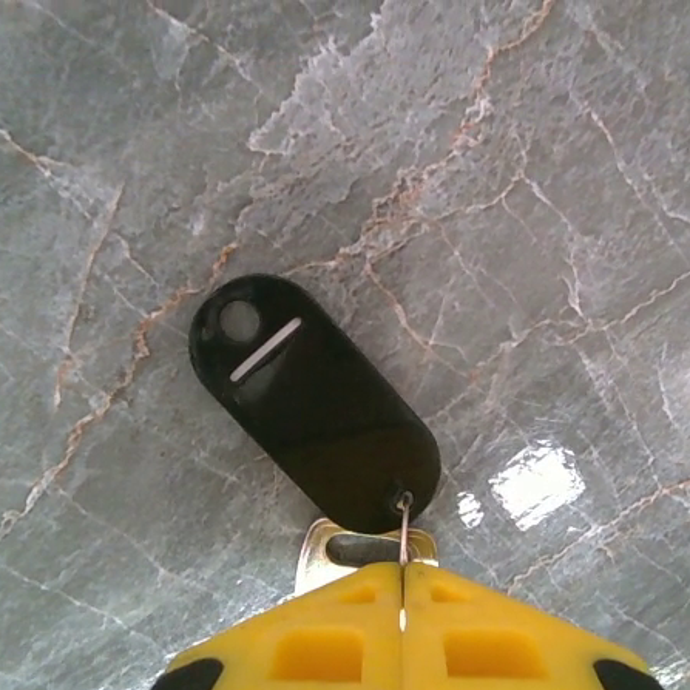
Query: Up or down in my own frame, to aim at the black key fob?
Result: Up.
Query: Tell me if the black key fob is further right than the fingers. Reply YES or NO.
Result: NO.
